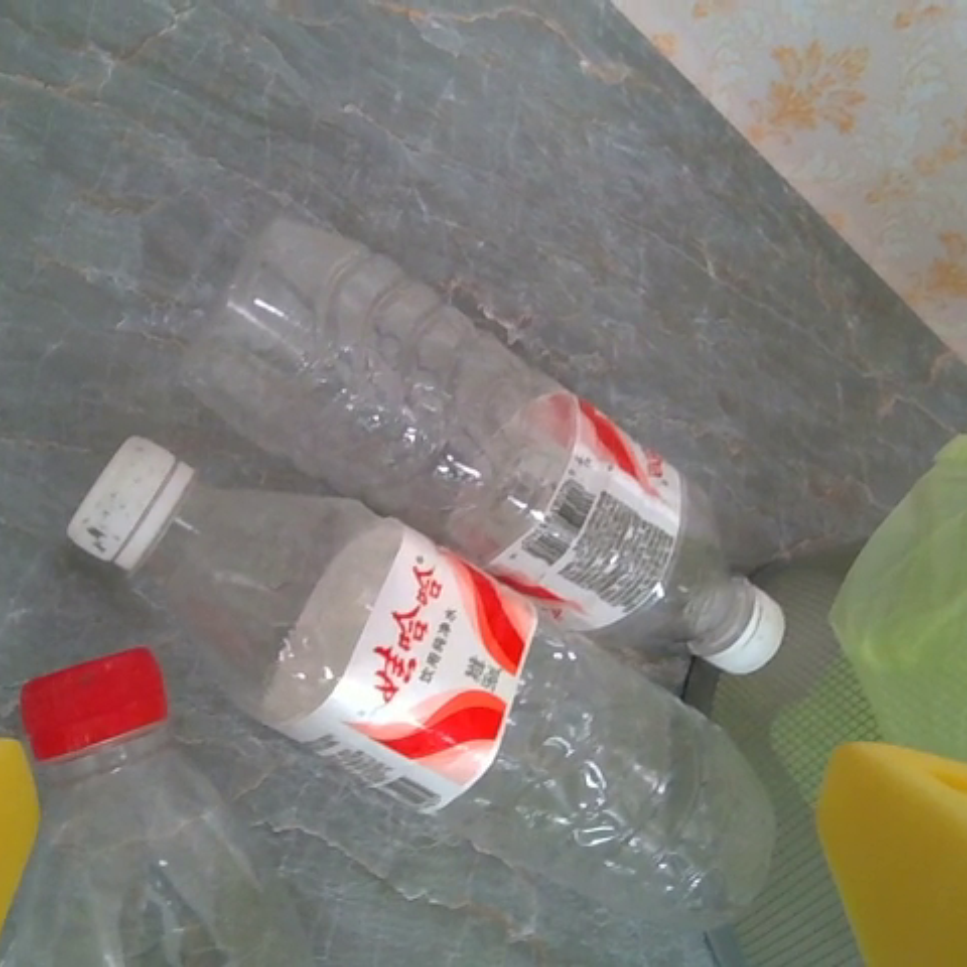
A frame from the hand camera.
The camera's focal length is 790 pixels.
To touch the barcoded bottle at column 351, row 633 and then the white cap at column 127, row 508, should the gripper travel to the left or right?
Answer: left
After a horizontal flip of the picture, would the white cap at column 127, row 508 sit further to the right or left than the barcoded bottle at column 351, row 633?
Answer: right
